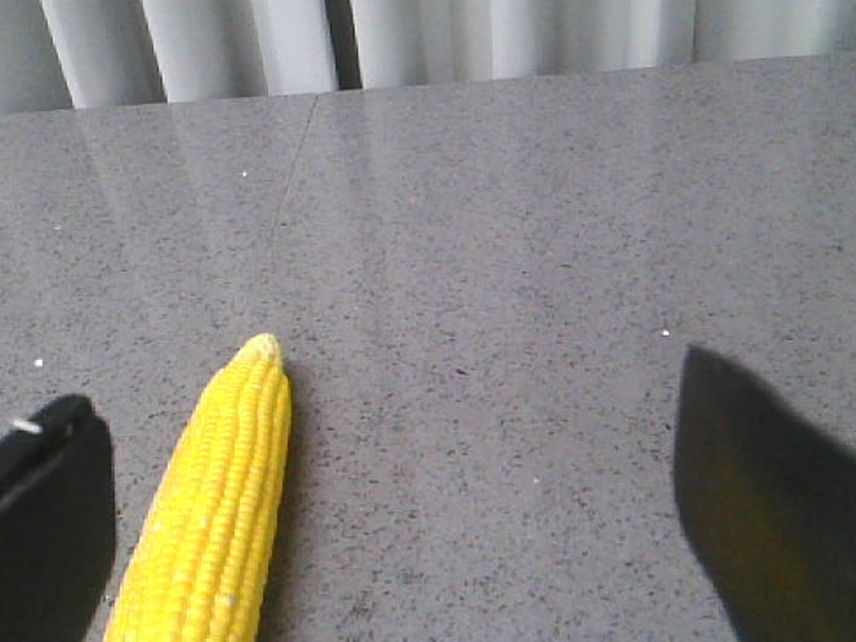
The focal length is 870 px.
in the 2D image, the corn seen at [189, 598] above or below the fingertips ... Below
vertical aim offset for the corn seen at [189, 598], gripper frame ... Down: 15.4 cm
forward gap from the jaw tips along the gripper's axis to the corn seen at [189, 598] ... 13.2 cm
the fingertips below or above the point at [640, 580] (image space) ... Above
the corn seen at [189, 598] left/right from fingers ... Left: 6.9 cm
